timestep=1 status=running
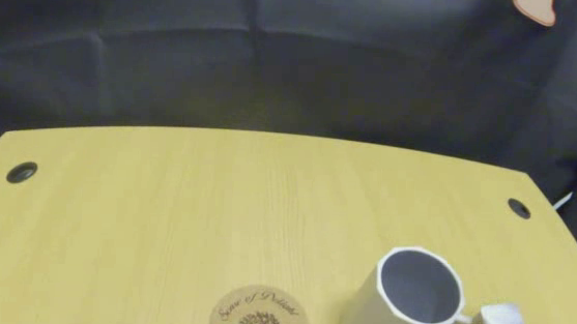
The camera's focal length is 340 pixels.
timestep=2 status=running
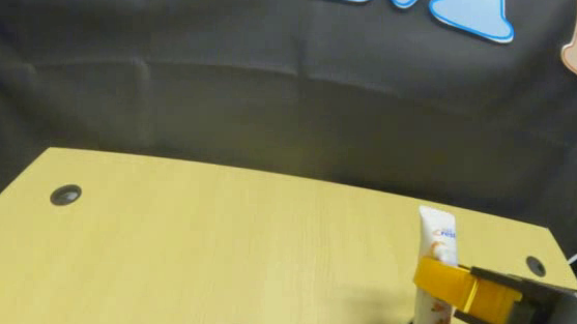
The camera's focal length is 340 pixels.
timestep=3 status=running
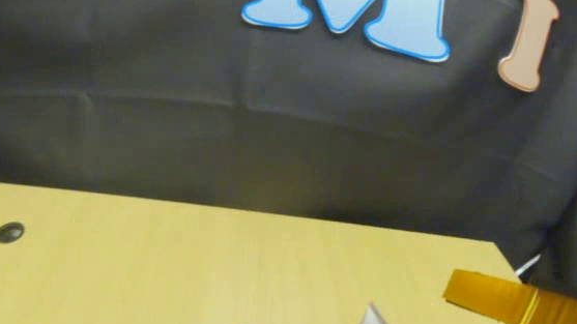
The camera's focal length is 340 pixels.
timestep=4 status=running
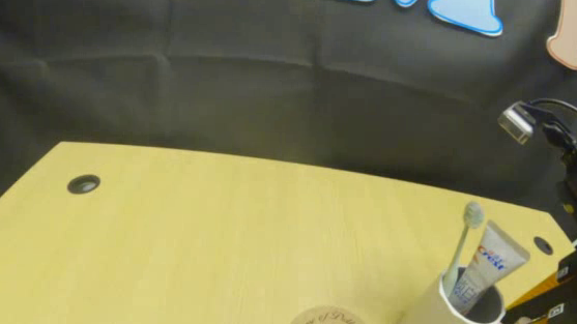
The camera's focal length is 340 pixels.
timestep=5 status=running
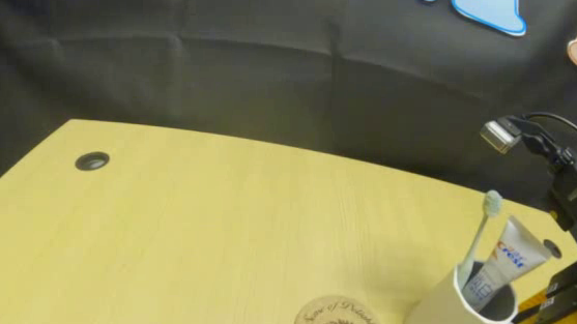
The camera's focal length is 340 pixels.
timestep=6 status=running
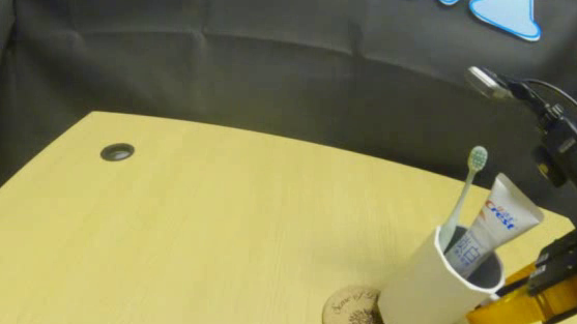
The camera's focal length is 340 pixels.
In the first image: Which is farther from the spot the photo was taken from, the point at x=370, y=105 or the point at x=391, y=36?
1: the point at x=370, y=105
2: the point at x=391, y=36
1

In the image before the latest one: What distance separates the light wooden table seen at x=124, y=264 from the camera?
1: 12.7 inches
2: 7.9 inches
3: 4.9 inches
1

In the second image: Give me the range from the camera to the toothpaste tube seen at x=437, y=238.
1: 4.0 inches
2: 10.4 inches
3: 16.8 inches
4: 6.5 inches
2

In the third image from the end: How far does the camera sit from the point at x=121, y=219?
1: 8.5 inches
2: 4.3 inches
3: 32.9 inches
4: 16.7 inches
4

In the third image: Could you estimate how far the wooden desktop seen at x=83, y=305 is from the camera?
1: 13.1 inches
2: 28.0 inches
1

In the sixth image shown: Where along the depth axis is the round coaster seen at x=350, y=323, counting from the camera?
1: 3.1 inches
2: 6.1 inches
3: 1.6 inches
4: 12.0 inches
4

